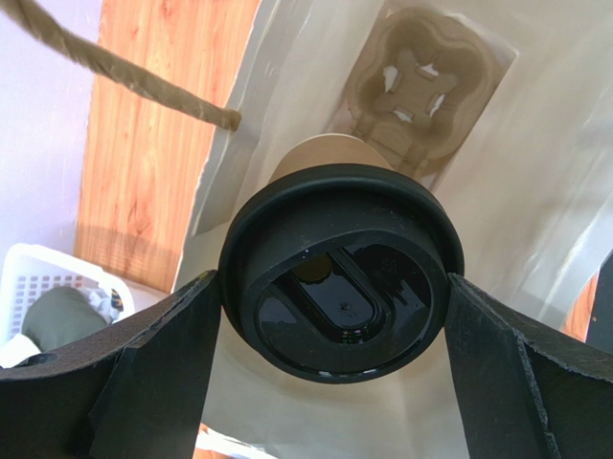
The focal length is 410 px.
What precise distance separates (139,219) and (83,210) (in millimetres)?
131

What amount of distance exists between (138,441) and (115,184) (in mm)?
609

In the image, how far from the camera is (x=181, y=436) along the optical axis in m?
0.110

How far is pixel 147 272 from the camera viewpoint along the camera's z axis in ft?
1.942

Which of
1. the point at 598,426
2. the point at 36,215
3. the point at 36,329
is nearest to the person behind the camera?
the point at 598,426

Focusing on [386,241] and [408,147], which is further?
[408,147]

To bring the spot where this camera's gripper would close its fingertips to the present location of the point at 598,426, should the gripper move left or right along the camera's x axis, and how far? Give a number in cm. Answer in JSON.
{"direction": "right", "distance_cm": 3.4}

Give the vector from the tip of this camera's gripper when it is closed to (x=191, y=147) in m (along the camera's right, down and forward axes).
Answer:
(-0.159, -0.127, 0.404)

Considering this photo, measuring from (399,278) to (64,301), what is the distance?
1.747 feet

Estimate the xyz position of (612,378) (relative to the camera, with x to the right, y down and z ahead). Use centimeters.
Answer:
(4.6, 2.2, 5.8)

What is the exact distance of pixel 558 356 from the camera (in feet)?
0.247

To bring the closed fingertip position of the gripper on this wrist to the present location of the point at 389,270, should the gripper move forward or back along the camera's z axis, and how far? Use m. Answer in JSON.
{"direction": "back", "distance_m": 0.021}

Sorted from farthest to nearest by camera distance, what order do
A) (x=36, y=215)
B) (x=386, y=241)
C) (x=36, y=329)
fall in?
(x=36, y=215), (x=36, y=329), (x=386, y=241)

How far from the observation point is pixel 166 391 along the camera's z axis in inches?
3.95

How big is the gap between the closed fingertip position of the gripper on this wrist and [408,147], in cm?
21.2

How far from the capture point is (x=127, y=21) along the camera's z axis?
62.5 cm

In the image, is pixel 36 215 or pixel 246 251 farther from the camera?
pixel 36 215

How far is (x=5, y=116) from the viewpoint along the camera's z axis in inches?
22.84

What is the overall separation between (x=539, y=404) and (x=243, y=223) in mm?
92

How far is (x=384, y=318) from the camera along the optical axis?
13.5 centimetres

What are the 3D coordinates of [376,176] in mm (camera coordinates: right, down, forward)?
(22, -16, 125)

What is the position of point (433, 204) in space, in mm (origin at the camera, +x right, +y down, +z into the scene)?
(40, -8, 127)

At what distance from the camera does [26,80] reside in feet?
1.947

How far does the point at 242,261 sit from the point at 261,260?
12mm

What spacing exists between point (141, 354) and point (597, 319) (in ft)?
1.158

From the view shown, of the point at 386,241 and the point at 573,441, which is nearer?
the point at 573,441

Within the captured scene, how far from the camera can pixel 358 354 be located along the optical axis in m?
0.142
